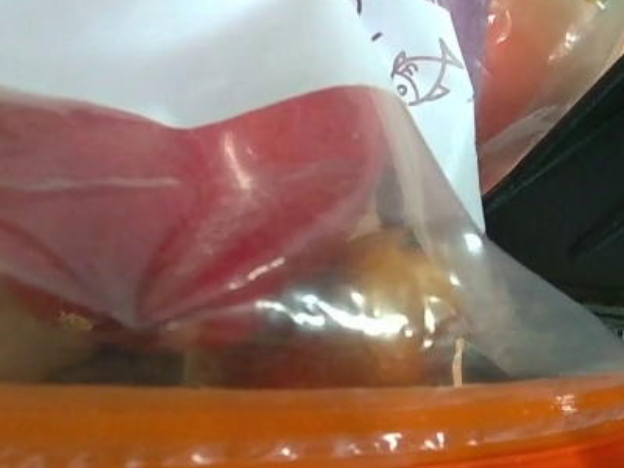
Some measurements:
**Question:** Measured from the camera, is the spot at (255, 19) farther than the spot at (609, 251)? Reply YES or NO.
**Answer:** NO

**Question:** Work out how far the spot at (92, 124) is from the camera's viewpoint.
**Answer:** 89 mm

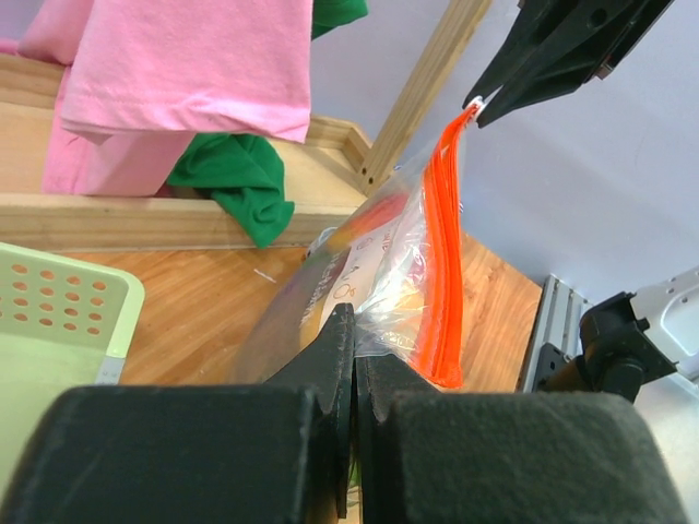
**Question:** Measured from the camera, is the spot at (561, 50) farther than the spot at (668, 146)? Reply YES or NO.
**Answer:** NO

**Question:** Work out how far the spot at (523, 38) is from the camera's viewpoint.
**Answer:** 248 mm

